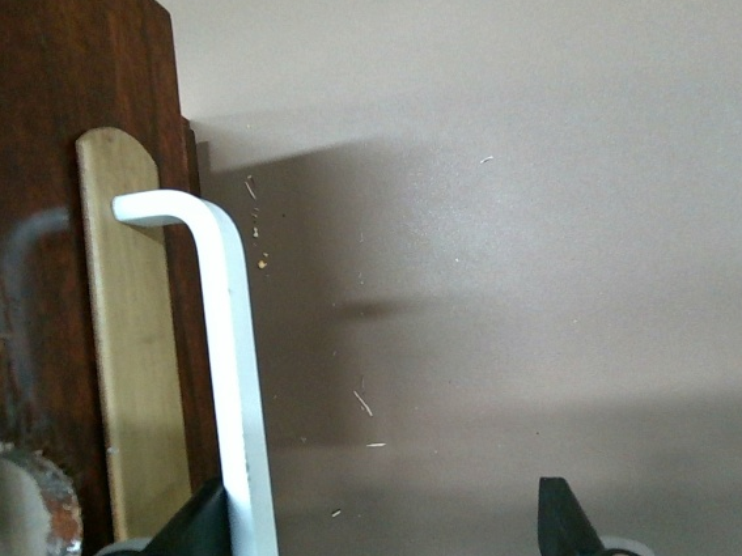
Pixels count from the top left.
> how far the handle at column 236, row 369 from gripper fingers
Distance is 0.064 meters.
